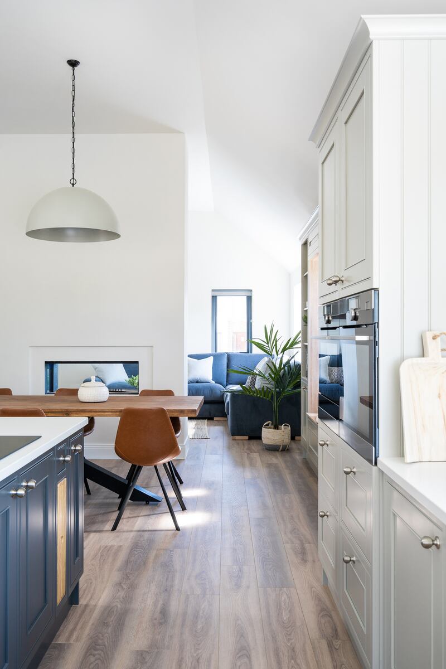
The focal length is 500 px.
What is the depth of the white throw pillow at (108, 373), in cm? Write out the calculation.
Endpoints: (94, 374), (127, 374)
Actual size ≈ 31.7 cm
Size in the image = 127 - 94 = 33 px
Distance from the camera = focal length * actual size / size in the image = 500 * 31.7 / 33 = 480.3 cm
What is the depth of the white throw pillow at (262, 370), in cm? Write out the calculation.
Endpoints: (262, 358), (260, 389)
Actual size ≈ 35.1 cm
Size in the image = sqrt((262 - 260)^2 + (389 - 358)^2) = 31 px
Distance from the camera = focal length * actual size / size in the image = 500 * 35.1 / 31 = 566.1 cm
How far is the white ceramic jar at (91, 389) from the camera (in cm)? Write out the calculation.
Endpoints: (77, 392), (109, 392)
Actual size ≈ 22.0 cm
Size in the image = 109 - 77 = 32 px
Distance from the camera = focal length * actual size / size in the image = 500 * 22.0 / 32 = 343.8 cm
